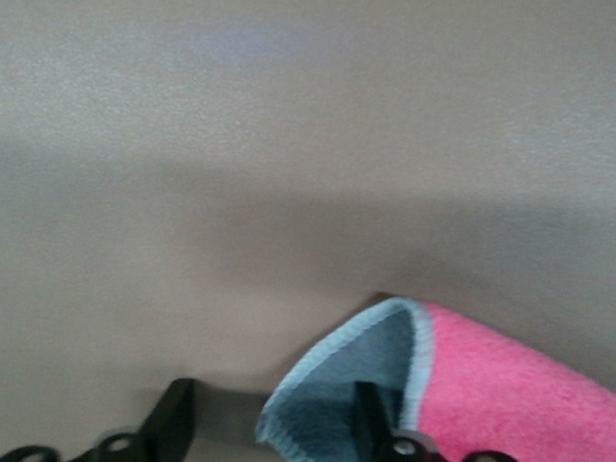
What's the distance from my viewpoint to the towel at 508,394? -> 13.6 centimetres
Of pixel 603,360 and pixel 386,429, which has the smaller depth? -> pixel 386,429
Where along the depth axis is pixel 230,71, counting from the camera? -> 13.6 centimetres
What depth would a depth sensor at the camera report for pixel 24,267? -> 14.4 centimetres
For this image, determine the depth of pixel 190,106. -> 13.7 centimetres
